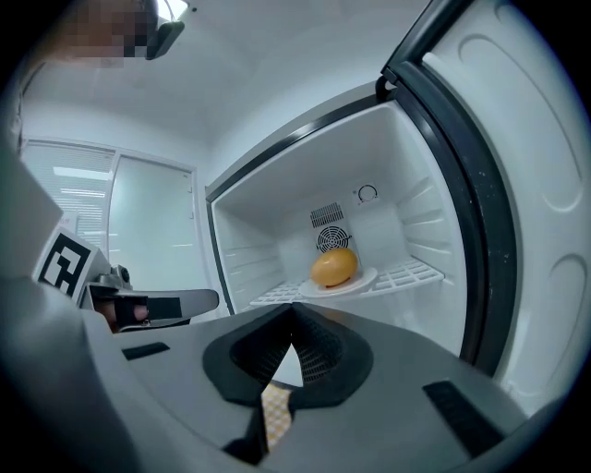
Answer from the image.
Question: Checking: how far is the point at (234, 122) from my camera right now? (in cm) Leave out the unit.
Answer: 146.5

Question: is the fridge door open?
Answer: Yes, the fridge door is open.

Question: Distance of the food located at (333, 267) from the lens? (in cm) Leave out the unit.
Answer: 22.9

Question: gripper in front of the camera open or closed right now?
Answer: The gripper looks closed, with its fingertips together.

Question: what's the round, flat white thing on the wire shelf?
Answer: It's a white plate.

